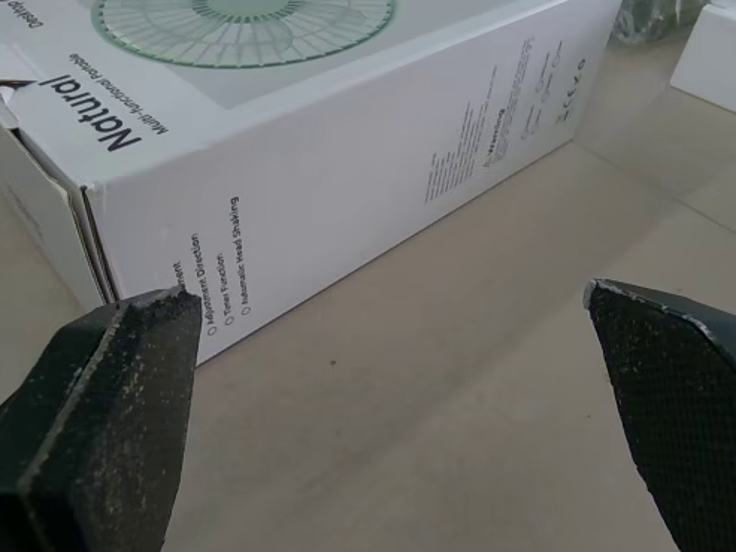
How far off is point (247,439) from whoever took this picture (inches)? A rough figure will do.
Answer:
Approx. 7 in.
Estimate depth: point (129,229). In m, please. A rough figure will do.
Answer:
Approx. 0.14 m.
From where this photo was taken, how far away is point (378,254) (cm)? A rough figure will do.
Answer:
Approx. 24 cm.
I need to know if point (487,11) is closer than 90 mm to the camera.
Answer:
No.
